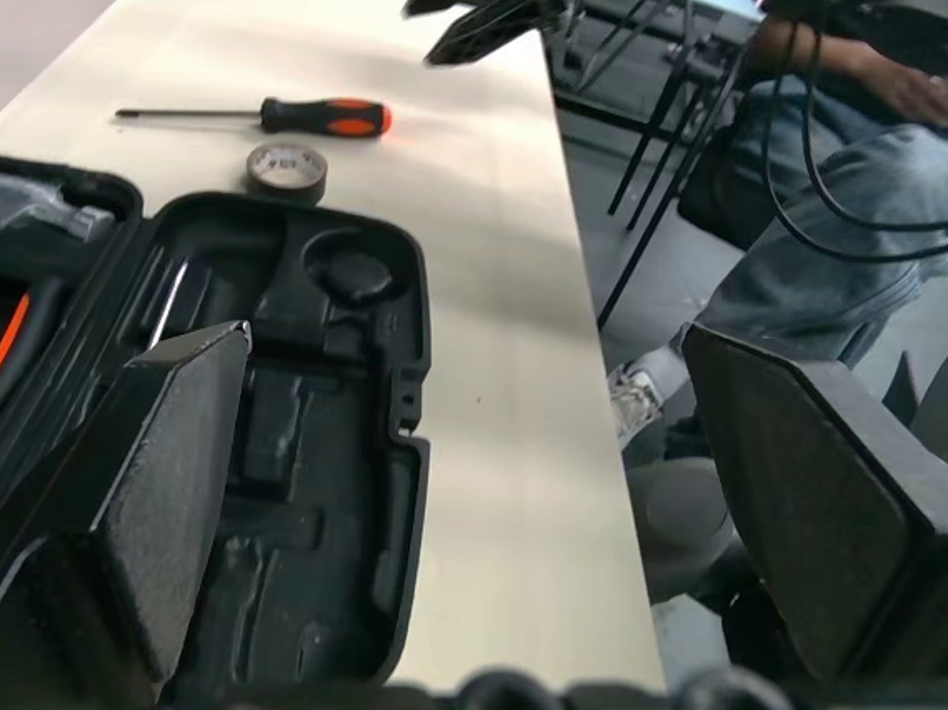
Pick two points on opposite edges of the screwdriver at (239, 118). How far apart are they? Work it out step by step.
Actual size ≈ 17.9 cm
Edges: (117, 118), (390, 118)
Size in the image = 390 − 117 = 273 px
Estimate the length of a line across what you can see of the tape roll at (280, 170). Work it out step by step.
Actual size ≈ 4.6 cm
Edges: (248, 165), (325, 178)
Size in the image = √((325 − 248)² + (178 − 165)²) = 78 px
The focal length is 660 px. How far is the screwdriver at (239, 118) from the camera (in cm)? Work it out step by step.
Depth = focal length × actual size / size in the image = 660 × 17.9 / 273 = 43.3 cm
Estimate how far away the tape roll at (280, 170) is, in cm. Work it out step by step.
Depth = focal length × actual size / size in the image = 660 × 4.6 / 78 = 38.9 cm
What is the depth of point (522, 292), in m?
0.383
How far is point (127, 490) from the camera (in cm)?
6.2
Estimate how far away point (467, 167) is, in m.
0.463
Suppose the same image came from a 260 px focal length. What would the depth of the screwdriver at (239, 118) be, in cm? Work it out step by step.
Depth = focal length × actual size / size in the image = 260 × 17.9 / 273 = 17.0 cm
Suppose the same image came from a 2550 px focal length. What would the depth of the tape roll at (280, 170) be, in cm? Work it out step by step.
Depth = focal length × actual size / size in the image = 2550 × 4.6 / 78 = 150.4 cm
